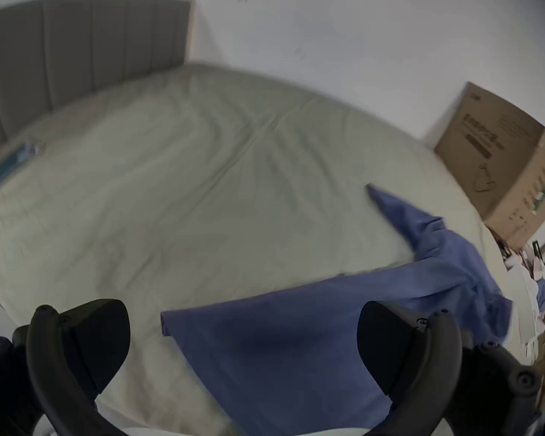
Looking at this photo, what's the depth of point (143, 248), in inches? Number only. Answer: 7.3
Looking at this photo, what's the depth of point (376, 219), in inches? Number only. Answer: 13.0
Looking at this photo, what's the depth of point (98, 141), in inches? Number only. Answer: 10.5
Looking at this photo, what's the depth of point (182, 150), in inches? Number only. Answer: 12.1
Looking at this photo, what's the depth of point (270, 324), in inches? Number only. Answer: 6.7
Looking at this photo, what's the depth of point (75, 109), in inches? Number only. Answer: 12.5
